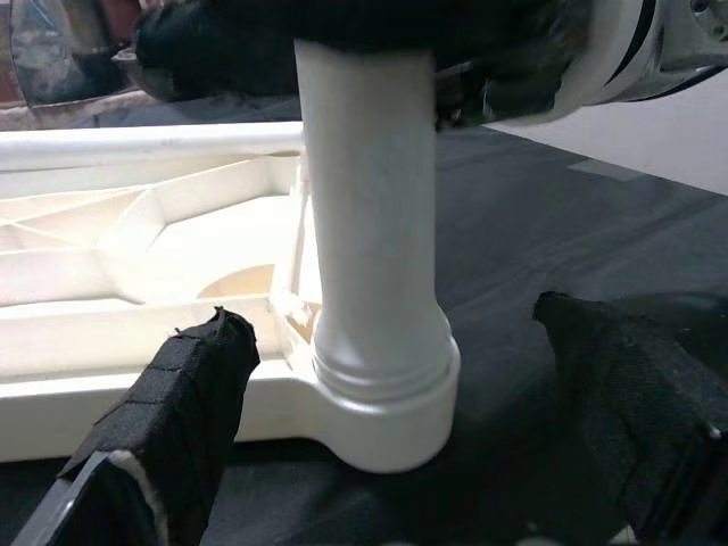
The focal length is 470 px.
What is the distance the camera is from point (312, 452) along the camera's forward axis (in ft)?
0.564

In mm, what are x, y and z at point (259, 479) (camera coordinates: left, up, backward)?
(39, -72, -164)

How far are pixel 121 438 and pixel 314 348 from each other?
8.8 centimetres

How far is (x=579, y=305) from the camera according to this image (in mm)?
92

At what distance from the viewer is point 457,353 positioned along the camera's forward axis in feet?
0.539

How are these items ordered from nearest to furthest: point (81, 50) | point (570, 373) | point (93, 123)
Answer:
1. point (570, 373)
2. point (93, 123)
3. point (81, 50)

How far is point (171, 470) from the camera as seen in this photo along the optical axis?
0.066 metres

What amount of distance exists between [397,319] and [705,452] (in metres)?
0.087

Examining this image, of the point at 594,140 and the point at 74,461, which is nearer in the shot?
the point at 74,461

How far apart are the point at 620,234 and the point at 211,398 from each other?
297 mm

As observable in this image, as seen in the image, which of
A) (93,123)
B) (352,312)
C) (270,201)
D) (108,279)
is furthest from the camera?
(93,123)

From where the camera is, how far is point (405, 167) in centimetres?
11.7

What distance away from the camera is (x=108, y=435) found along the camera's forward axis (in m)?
0.062

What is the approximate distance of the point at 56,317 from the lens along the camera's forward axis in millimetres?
154

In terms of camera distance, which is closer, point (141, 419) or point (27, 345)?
point (141, 419)

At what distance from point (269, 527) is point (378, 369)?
0.062 meters

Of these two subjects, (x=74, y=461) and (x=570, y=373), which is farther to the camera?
(x=570, y=373)

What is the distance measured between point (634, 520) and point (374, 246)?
81 millimetres

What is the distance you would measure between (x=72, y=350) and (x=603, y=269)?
0.261 meters

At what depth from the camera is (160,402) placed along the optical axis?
2.66 inches

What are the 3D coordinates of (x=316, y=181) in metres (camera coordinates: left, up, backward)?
(0.014, 0.025, -0.124)

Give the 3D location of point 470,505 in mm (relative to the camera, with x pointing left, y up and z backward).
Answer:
(-35, -79, -161)

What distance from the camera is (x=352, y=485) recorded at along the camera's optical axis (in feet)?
0.522
